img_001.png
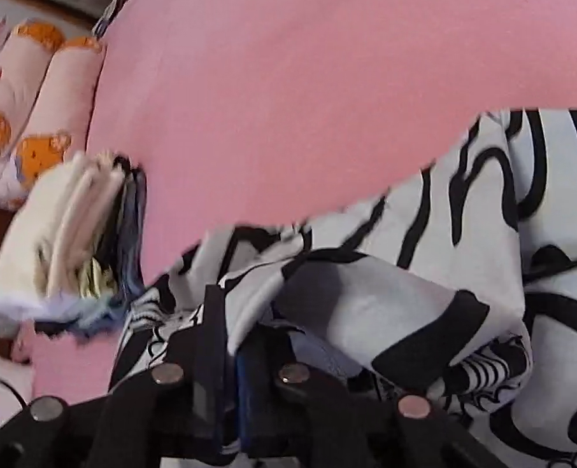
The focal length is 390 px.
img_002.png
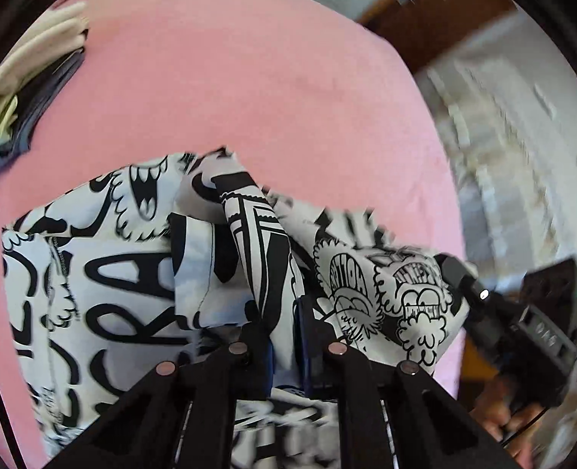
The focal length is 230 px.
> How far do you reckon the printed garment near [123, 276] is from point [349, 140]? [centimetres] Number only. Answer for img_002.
43.9
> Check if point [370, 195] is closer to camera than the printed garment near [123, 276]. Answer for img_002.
no
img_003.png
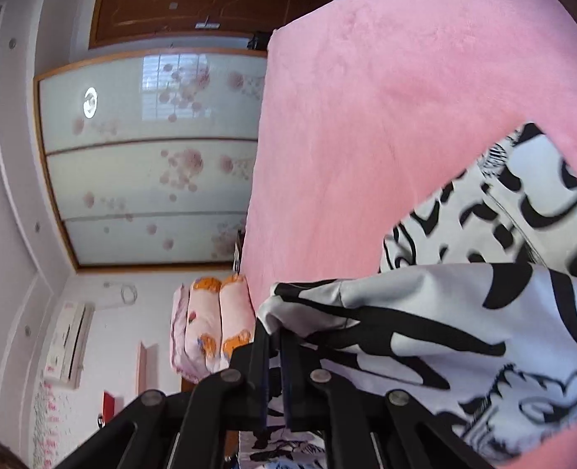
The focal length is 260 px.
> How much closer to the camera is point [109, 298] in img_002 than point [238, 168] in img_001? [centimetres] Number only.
29.1
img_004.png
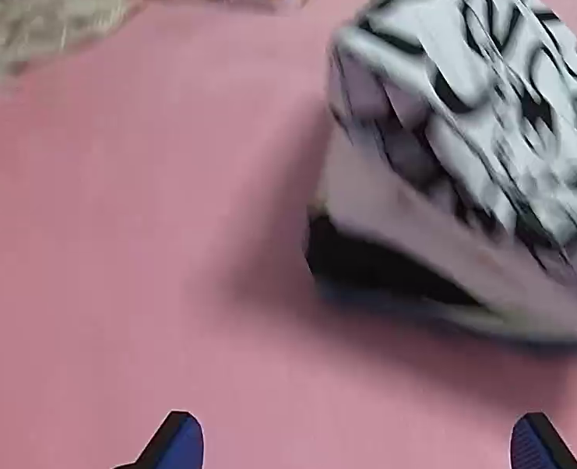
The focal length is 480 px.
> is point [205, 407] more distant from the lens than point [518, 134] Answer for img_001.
no
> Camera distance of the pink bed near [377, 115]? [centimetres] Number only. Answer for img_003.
38.3
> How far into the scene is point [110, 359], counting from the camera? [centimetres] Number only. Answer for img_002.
16.3
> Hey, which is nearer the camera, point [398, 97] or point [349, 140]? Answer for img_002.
point [349, 140]
